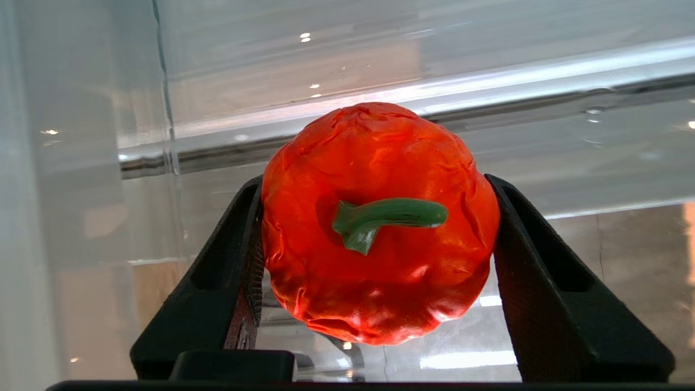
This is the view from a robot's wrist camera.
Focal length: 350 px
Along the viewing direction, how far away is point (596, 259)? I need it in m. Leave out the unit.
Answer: 0.904
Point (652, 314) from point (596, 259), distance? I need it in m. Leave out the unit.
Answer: 0.191
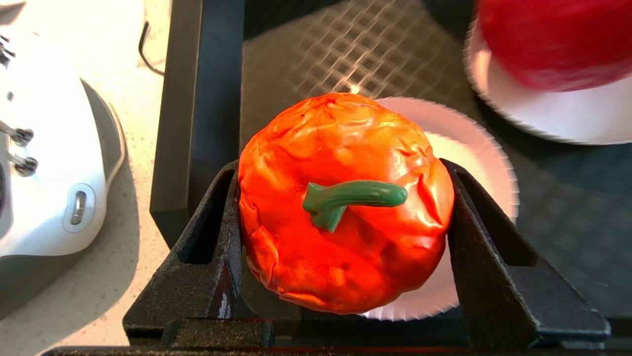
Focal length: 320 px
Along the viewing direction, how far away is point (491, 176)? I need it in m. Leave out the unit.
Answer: 0.158
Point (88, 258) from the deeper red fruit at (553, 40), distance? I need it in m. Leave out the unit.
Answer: 0.295
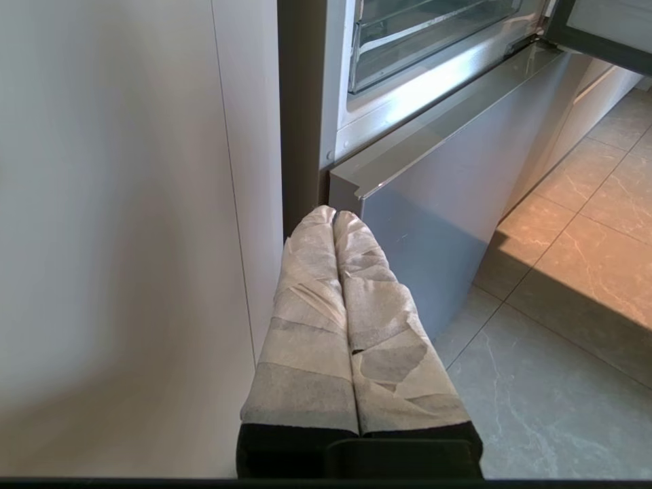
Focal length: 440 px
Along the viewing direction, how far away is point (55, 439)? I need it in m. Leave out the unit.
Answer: 0.406
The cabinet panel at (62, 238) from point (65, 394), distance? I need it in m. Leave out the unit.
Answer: 0.169
